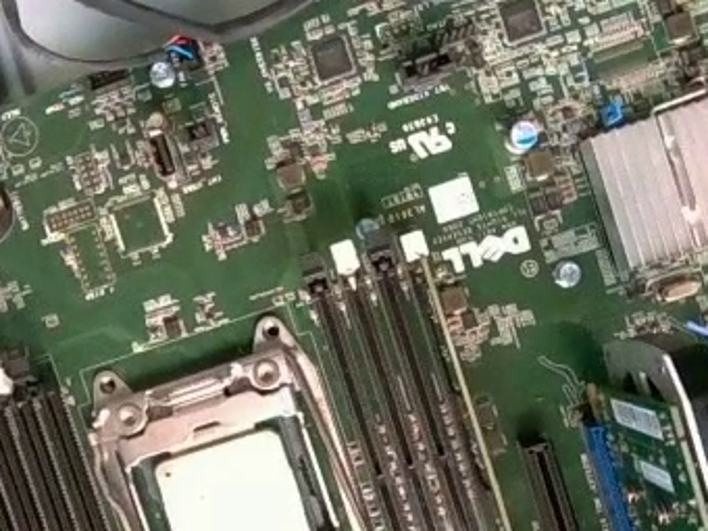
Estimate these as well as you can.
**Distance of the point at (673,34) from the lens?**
27 cm

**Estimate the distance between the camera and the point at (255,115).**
27 cm

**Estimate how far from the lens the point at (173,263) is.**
27 cm

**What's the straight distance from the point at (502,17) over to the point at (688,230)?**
9 cm

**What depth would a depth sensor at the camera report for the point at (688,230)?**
26 cm

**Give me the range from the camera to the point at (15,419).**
26 cm

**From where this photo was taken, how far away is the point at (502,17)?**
27 cm

